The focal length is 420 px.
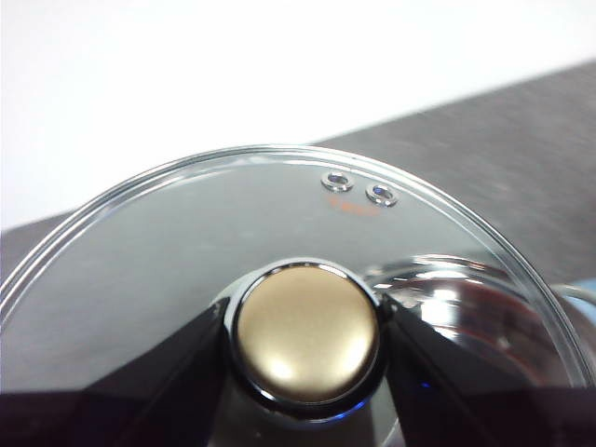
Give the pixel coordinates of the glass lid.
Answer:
[186, 242]

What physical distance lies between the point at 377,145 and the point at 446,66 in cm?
20.8

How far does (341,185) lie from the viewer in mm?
227

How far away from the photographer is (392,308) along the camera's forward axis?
4.65 inches

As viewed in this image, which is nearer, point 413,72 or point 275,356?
point 275,356

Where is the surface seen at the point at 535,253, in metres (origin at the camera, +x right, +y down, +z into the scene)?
(0.315, 0.041, 0.580)

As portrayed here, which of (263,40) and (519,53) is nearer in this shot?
(263,40)

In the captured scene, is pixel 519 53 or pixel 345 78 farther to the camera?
pixel 519 53

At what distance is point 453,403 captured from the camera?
0.08m

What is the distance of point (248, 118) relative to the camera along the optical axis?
0.78m

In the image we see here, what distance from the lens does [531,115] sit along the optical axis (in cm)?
83.6

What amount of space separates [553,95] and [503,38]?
0.17 m

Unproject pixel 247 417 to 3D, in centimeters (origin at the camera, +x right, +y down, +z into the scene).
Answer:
(-1.5, 5.0, 10.9)

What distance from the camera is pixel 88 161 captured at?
741 mm

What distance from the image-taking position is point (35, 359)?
0.54 metres

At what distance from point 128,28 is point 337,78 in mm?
358

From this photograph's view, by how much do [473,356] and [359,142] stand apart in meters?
0.78

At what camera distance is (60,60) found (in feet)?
2.07
